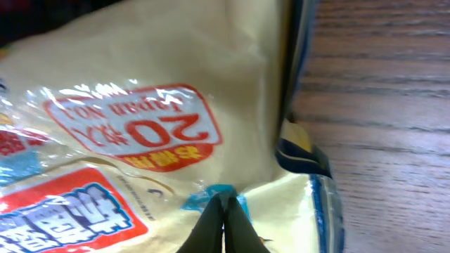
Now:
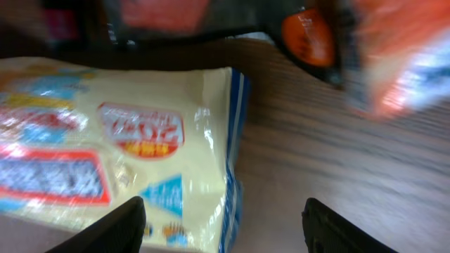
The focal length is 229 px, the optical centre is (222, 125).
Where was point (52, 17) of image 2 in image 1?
out of view
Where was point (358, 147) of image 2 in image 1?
out of view
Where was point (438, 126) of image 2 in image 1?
out of view
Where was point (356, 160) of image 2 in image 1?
out of view
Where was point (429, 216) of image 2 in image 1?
out of view
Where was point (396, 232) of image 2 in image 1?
out of view
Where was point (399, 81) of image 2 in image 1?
out of view
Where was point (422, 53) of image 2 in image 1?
out of view
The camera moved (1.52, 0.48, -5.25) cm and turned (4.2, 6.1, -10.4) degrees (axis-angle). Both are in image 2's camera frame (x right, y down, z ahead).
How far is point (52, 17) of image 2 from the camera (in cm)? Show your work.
In image 1: out of view, so can't triangulate
Estimated depth ≈ 11.0 cm
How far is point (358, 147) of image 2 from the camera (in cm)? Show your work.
In image 1: out of view, so can't triangulate
Estimated depth ≈ 12.1 cm
